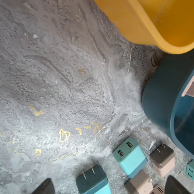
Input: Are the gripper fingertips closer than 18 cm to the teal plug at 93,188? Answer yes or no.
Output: yes
